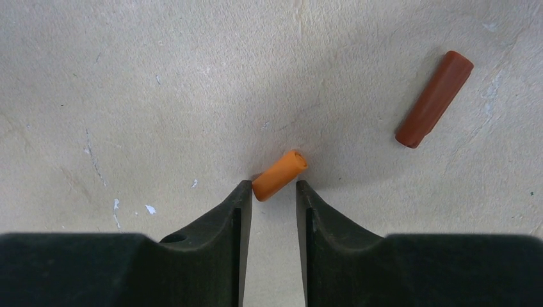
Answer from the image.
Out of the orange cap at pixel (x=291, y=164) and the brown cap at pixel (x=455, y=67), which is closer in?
the brown cap
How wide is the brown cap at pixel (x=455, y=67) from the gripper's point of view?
1.2 cm
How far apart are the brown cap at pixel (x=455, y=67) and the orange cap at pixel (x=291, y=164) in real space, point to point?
8.0 cm
